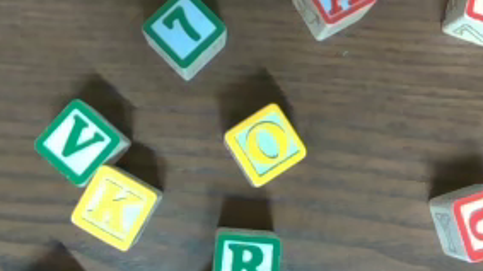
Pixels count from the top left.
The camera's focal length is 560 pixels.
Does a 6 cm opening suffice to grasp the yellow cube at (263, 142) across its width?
Yes.
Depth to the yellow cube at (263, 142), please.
Approximately 25.9 cm.
